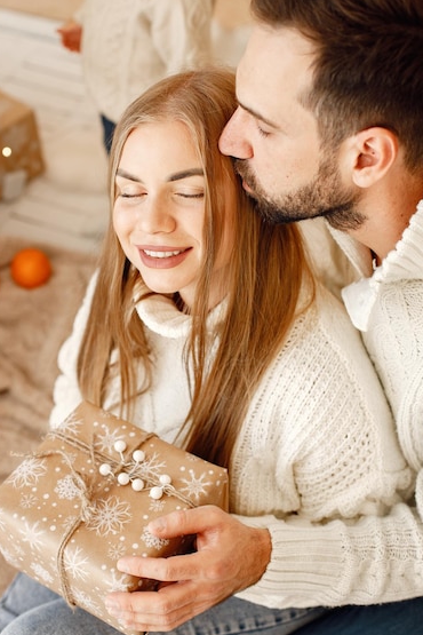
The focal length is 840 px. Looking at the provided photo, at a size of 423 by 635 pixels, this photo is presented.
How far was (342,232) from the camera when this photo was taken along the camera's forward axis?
120cm

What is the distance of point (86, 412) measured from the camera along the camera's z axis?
3.67 feet

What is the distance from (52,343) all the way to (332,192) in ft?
3.44

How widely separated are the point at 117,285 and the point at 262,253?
25 cm

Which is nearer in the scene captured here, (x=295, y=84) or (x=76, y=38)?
(x=295, y=84)

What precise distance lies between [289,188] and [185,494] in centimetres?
41

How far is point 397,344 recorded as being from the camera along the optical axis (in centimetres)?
113

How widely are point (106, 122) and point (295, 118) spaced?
1.27 meters

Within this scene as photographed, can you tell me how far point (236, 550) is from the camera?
1.03m

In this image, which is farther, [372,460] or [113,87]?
[113,87]

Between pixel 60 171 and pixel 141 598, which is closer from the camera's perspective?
pixel 141 598

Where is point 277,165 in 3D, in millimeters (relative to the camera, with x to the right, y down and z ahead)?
(84, -195, 1072)

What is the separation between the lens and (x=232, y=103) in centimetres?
114

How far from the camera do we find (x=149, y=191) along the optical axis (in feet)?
3.57

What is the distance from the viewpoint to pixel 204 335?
3.94ft

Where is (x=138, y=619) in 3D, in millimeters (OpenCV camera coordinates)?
(-84, 348, 962)

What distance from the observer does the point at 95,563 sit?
0.96 m

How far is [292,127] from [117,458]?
473 mm

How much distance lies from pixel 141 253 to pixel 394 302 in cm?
35

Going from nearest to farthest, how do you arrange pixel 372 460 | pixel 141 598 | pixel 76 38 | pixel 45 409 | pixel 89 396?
pixel 141 598
pixel 372 460
pixel 89 396
pixel 45 409
pixel 76 38

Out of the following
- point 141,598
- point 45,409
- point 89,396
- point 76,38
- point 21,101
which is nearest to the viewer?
point 141,598

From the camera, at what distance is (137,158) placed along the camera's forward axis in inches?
42.7

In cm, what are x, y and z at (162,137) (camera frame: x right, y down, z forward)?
(-6, -23, 107)
